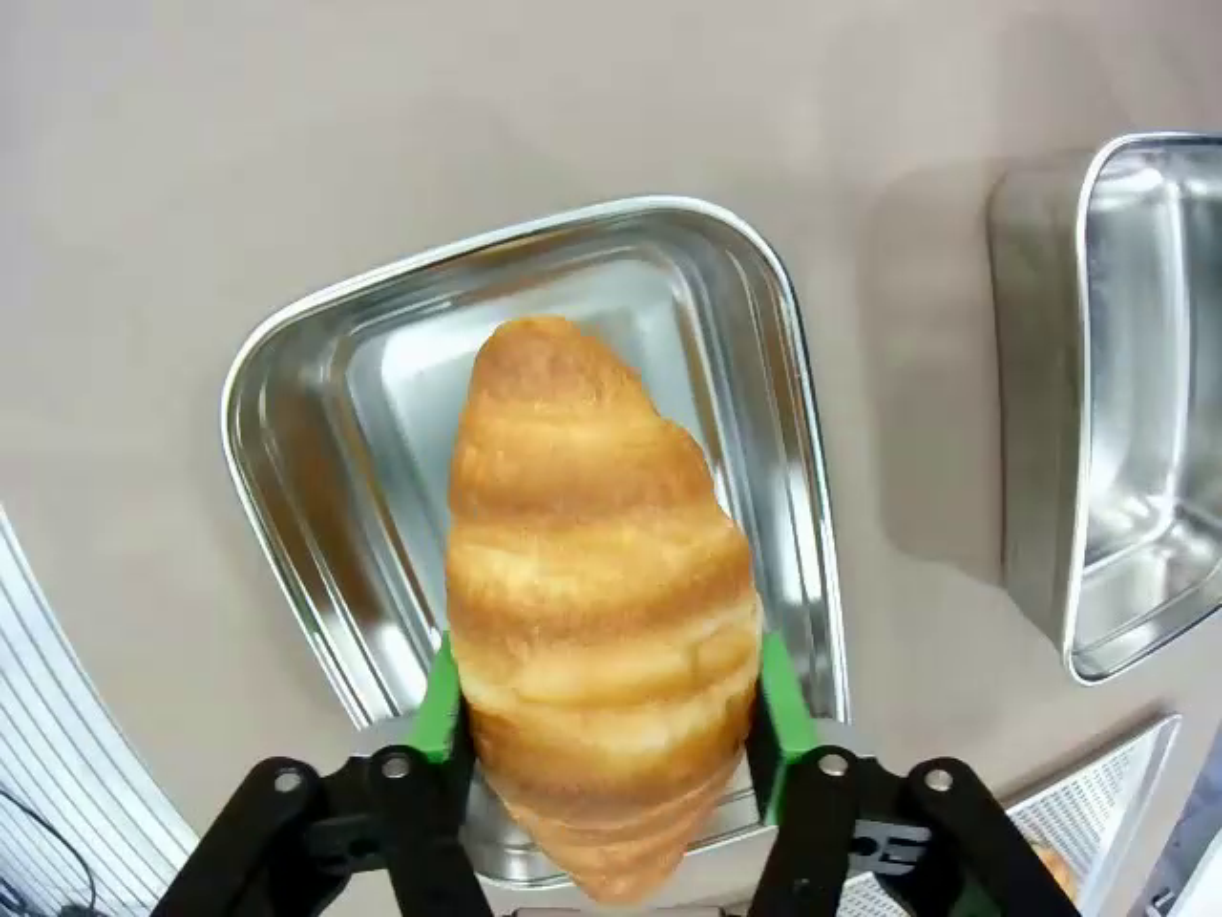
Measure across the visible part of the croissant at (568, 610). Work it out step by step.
Physical span ≈ 5.5 cm
Opposite edges: (451, 632), (753, 577)
Span in the image = sqrt((753 - 451)^2 + (632 - 577)^2) = 307 px
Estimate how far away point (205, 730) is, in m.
0.225
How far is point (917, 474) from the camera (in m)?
0.221
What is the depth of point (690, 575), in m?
0.113
